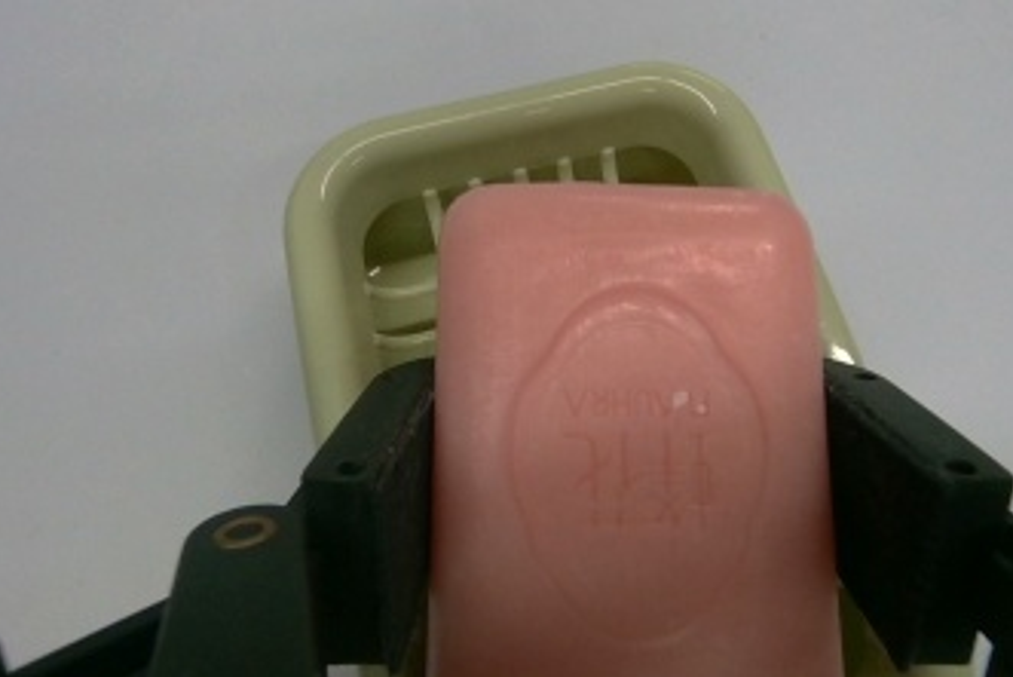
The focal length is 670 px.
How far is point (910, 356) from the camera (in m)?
0.138
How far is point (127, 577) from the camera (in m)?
0.123
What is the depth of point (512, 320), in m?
0.081
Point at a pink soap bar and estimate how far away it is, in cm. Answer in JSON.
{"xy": [635, 605], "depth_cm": 7.5}
